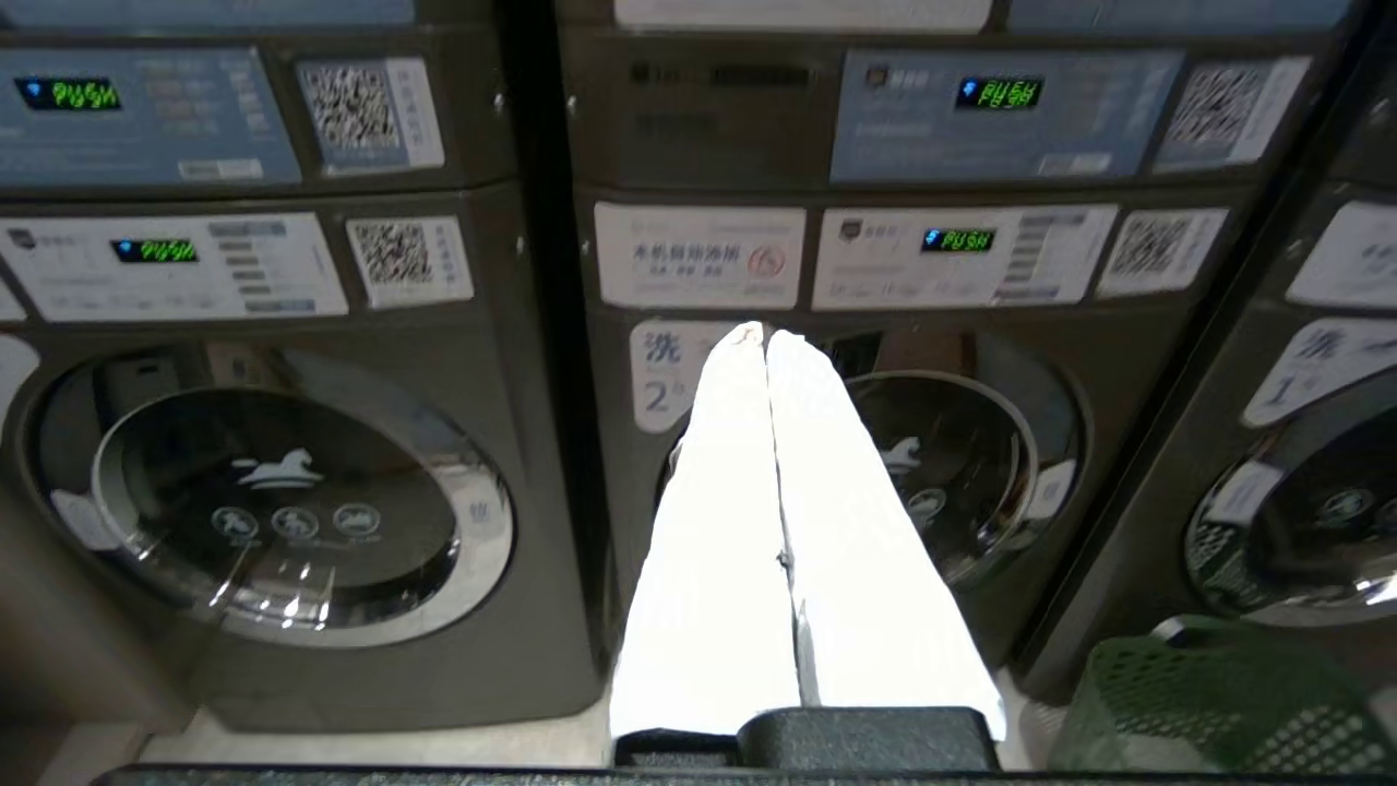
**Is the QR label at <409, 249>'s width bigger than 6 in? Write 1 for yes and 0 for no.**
0

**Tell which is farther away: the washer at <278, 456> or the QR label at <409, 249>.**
the washer

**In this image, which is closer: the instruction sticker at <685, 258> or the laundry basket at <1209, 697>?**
the instruction sticker

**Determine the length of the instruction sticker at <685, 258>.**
7.7 in

